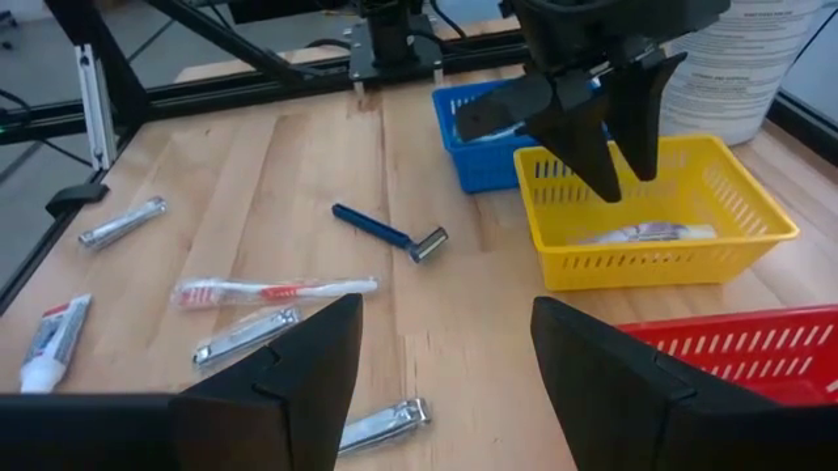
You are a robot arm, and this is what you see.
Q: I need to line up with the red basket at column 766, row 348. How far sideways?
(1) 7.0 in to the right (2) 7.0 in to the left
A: 1
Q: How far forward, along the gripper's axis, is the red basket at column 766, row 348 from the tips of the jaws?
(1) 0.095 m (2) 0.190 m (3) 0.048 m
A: 1
